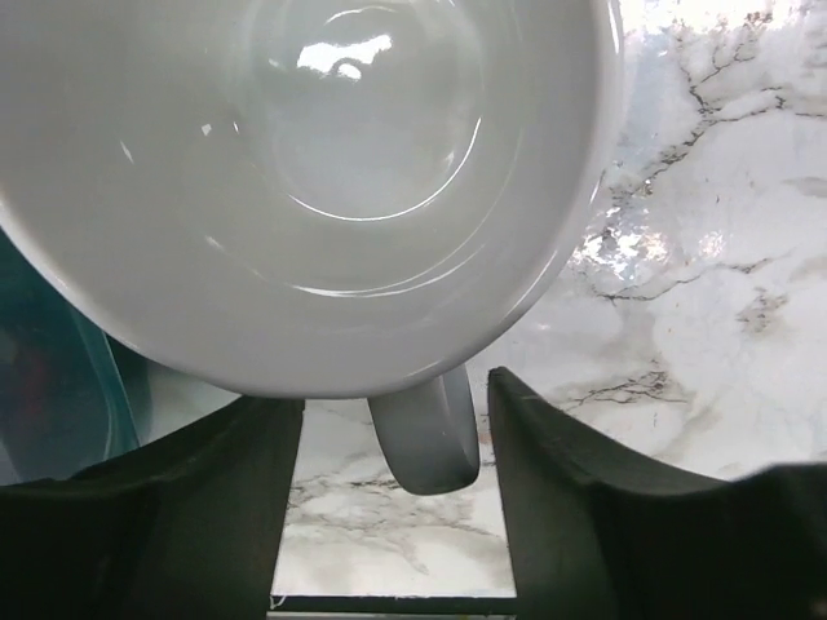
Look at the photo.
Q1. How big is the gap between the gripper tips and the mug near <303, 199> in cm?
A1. 5.9cm

